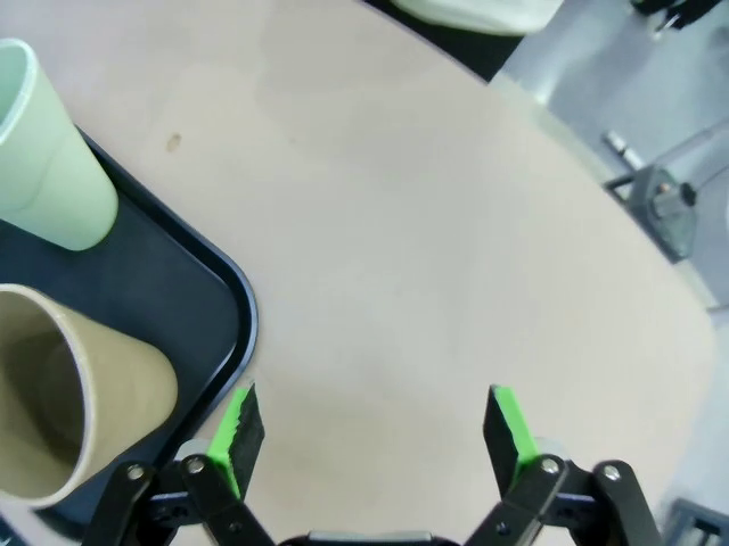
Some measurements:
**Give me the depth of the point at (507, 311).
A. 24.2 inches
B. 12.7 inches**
B

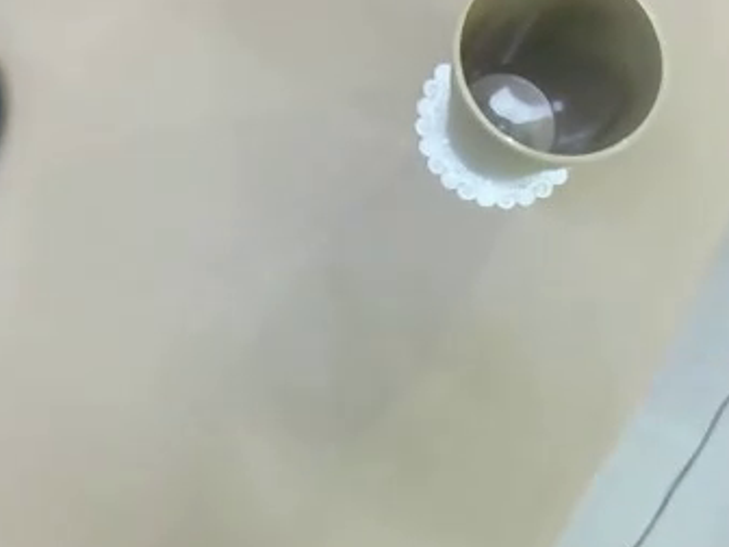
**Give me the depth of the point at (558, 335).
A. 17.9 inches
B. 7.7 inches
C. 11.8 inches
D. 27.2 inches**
A

